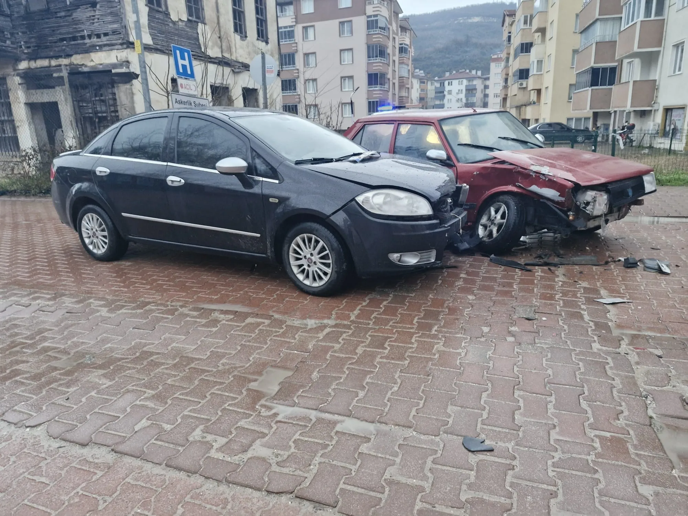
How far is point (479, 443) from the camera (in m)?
2.803
